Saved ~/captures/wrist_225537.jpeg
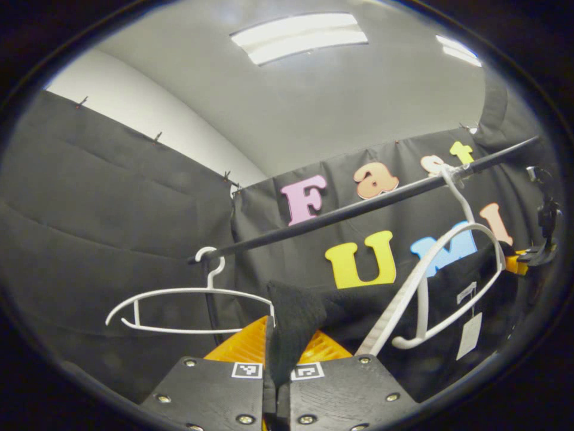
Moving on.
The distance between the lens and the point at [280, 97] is 180 centimetres.
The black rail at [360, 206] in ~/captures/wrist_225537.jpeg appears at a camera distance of 24 centimetres.
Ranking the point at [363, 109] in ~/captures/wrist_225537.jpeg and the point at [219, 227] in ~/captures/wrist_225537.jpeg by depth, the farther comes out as the point at [363, 109] in ~/captures/wrist_225537.jpeg.
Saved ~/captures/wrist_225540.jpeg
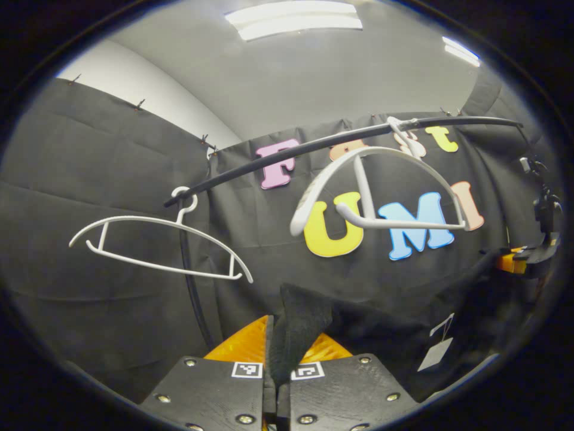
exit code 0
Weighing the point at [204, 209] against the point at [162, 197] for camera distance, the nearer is the point at [162, 197].
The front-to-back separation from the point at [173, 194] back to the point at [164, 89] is 81 centimetres.
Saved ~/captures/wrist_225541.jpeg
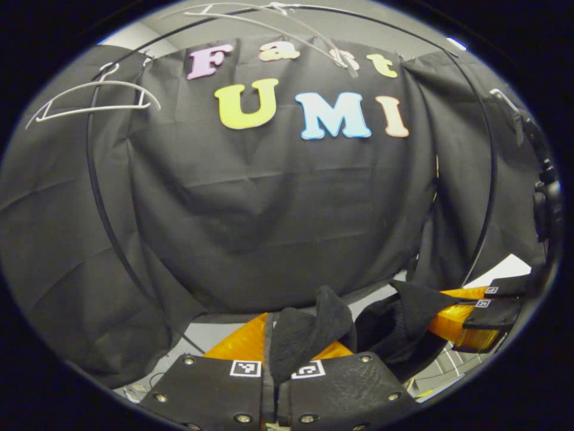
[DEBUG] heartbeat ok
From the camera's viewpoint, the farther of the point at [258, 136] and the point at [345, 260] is the point at [345, 260].
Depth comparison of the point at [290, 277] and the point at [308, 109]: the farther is the point at [290, 277].
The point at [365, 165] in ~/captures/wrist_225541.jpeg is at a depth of 77 centimetres.
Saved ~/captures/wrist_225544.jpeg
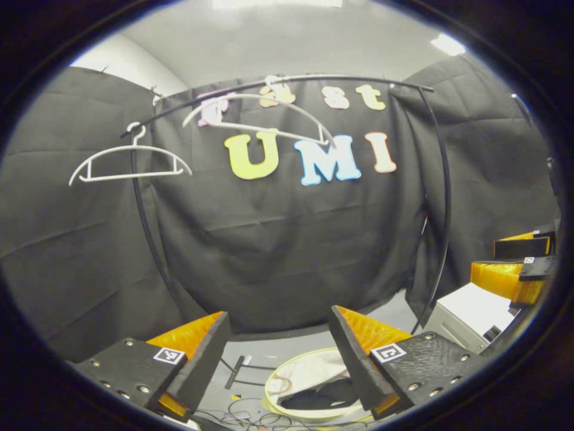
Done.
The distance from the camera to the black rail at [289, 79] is 36 centimetres.
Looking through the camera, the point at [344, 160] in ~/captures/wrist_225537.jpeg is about 115 centimetres away.
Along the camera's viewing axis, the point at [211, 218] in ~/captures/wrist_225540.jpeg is 112 centimetres out.
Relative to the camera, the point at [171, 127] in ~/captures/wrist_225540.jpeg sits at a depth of 99 centimetres.
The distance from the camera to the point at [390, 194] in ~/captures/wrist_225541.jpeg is 82 centimetres.
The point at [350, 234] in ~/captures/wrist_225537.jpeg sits 94 centimetres from the camera.
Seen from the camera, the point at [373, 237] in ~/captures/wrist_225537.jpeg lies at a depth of 87 centimetres.
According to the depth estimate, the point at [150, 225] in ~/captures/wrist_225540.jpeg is 70 centimetres from the camera.
